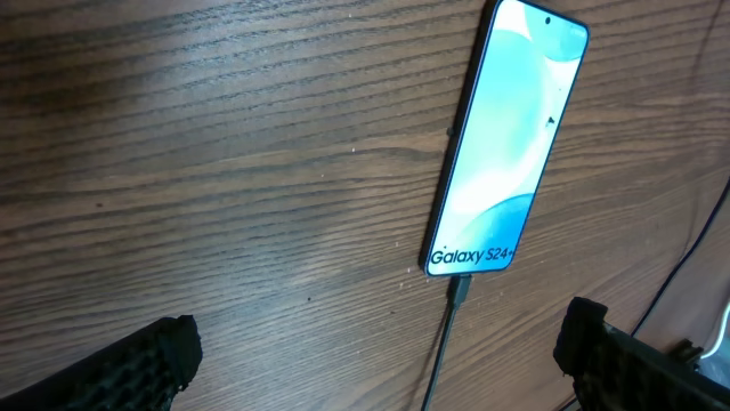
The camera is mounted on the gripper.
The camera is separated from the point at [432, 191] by 21.1 cm.
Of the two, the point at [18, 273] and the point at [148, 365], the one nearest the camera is the point at [148, 365].
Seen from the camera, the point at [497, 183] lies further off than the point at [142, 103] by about 8.8 cm.
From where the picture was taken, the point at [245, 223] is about 16.7 cm away.
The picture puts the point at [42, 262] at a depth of 13.7 cm.
